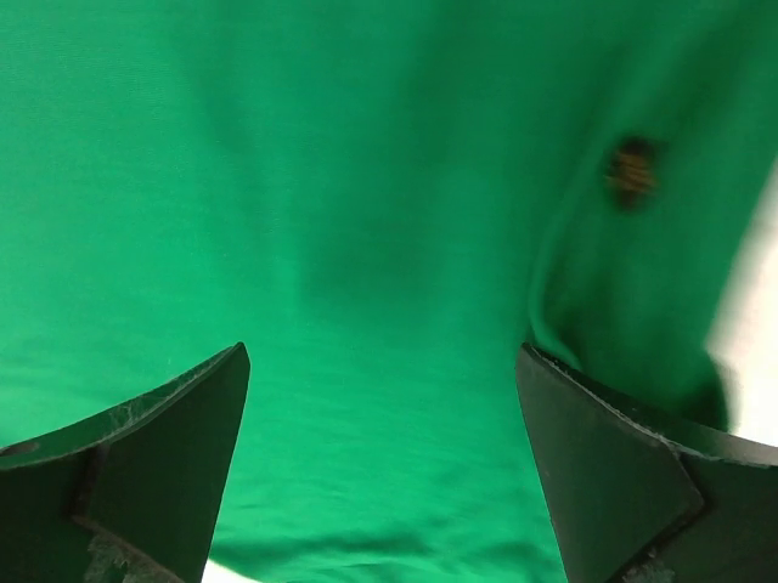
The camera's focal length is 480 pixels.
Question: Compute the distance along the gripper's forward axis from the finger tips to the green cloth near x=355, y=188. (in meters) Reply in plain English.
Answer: About 0.037 metres.

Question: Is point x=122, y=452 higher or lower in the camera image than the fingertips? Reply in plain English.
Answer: In the camera image, point x=122, y=452 appears lower than the fingertips.

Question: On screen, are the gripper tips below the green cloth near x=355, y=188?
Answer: Yes.

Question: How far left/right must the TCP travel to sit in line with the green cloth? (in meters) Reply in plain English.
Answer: Just about 0.007 metres to the left.

